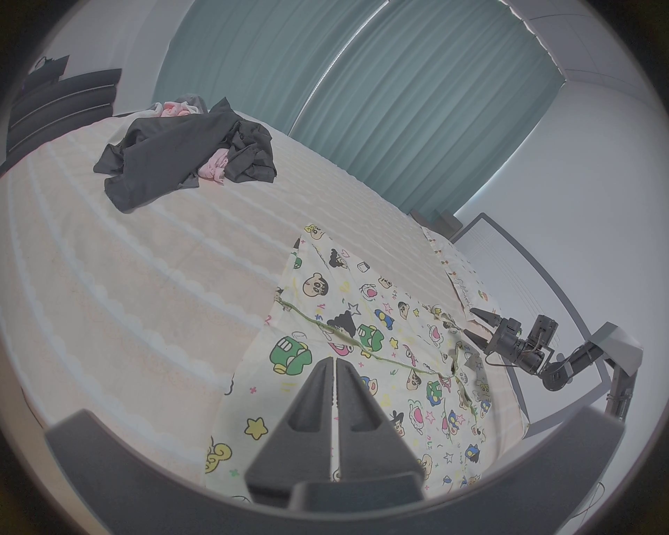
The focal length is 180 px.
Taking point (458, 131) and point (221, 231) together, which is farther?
point (458, 131)

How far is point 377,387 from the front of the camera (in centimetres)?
22.7

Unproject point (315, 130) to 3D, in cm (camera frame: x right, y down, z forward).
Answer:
(-14.1, -108.2, 121.3)

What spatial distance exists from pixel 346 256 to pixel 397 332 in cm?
19.2

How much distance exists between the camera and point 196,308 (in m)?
0.172

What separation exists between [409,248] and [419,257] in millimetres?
61

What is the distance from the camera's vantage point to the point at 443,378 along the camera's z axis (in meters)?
0.311

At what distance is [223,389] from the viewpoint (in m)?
0.137

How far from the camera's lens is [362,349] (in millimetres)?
255

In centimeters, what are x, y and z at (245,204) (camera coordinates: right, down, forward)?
(-18.1, -13.0, 34.0)

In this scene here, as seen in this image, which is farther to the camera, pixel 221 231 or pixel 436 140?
pixel 436 140

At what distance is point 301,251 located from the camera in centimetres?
32.0

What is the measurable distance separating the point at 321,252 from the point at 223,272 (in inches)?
7.10

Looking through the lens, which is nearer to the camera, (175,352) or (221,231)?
(175,352)

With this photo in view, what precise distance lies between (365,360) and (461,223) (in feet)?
5.450

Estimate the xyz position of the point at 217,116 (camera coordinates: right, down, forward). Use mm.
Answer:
(-256, -334, 283)

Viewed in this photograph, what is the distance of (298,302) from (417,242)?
2.728 feet

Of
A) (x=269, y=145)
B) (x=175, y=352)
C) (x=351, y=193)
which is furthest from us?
(x=351, y=193)

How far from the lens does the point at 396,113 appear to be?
1083mm

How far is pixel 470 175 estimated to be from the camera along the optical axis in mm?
1319

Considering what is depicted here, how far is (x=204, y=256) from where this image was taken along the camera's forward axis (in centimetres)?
21.8

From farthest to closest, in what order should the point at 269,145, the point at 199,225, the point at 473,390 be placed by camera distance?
1. the point at 269,145
2. the point at 473,390
3. the point at 199,225

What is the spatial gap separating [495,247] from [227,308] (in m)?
1.524
